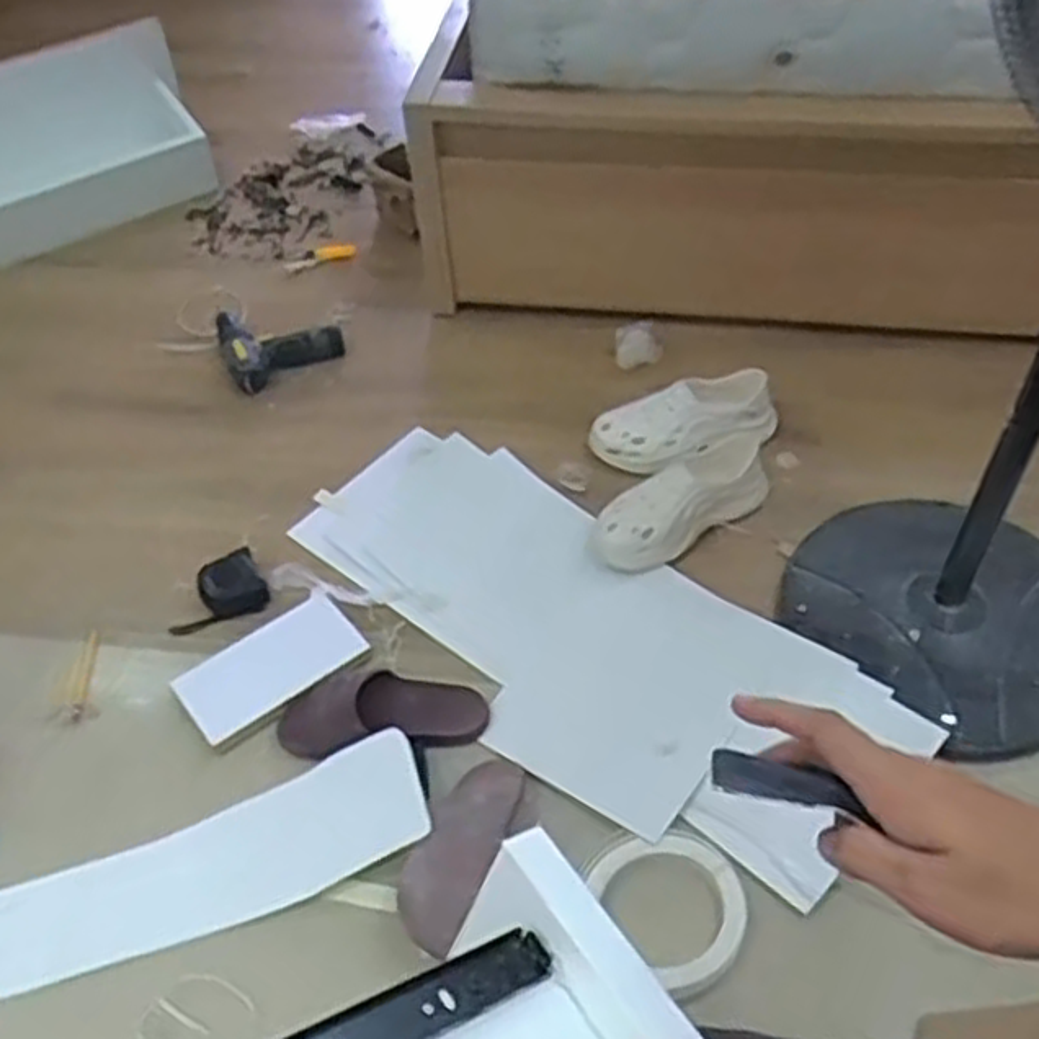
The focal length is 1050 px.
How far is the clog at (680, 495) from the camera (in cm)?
142.7
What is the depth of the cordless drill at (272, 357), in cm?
174.8
